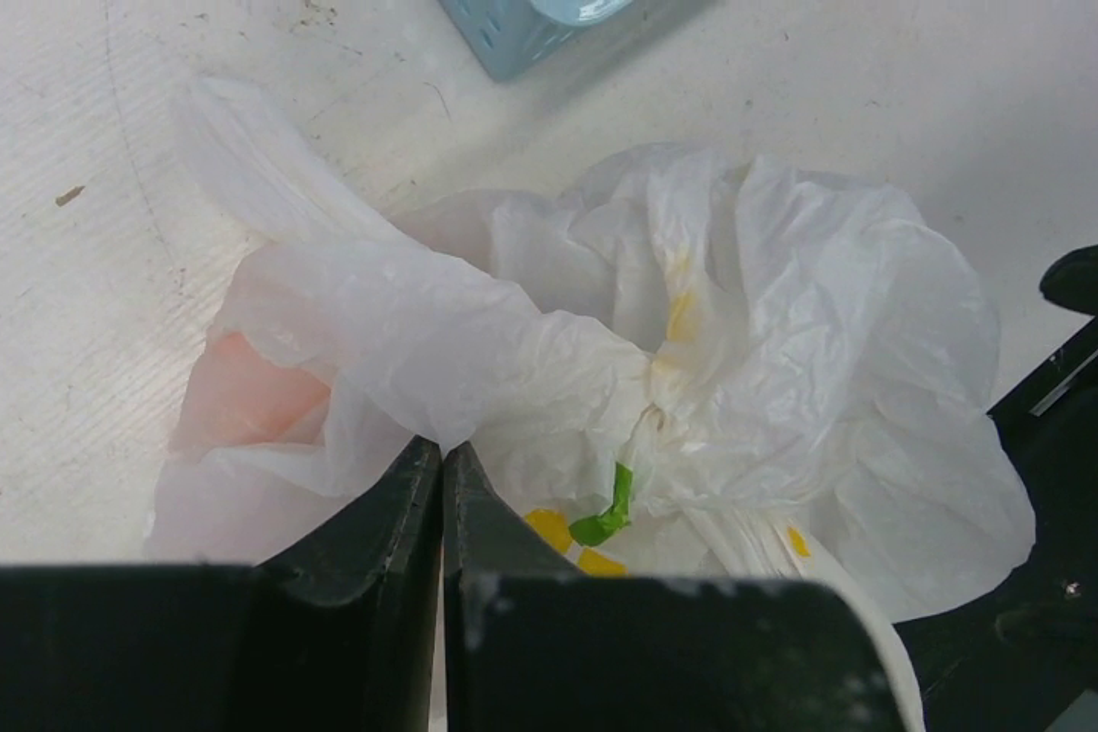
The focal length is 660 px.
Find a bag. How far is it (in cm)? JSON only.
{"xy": [696, 336], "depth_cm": 15.0}
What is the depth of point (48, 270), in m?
0.263
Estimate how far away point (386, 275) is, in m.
0.157
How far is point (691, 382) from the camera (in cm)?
14.7
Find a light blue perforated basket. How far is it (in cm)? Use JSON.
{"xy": [508, 34], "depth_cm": 24.0}
